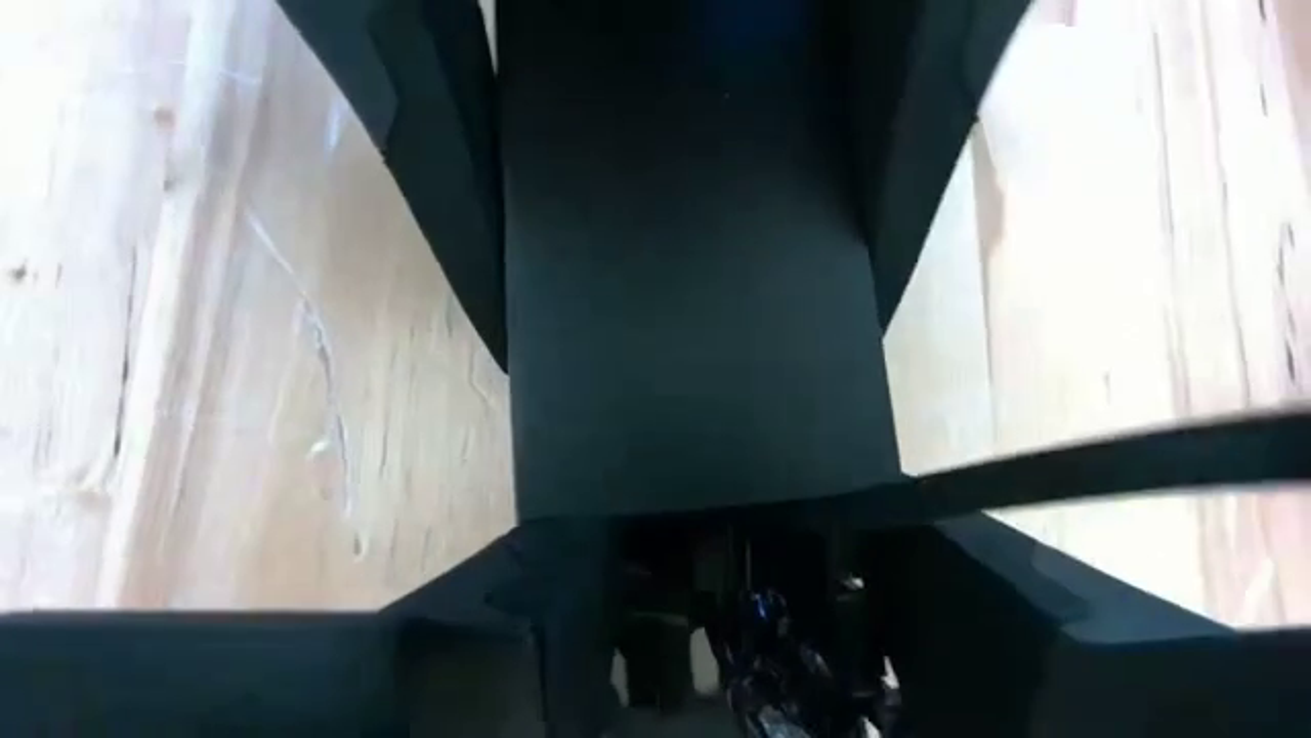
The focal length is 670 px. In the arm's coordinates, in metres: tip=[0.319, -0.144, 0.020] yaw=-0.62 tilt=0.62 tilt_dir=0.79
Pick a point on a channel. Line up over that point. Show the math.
Channel: pixel (697, 267)
Going straight down, the gripper lands at: (723, 491)
Error right in the picture: about -0.009 m
Error up in the picture: about 0.026 m
Picture right, in the arm's axes = (cos(yaw), sin(yaw)) = (cos(-0.62), sin(-0.62)) = (0.814, -0.581)
Picture up, in the arm's axes = (-sin(yaw), cos(yaw)) = (0.581, 0.814)
Move = error right * picture right + error up * picture up = -0.009 * (0.814, -0.581) + 0.026 * (0.581, 0.814) = (0.008, 0.026) m
New position = tip + move = (0.319, -0.144) + (0.008, 0.026) = (0.327, -0.118) m
Length of the move = sqrt(0.008^2 + 0.026^2) = 0.027 m
Lined up before moving (within 0.02 m)? 0.027 >= 0.02, so no
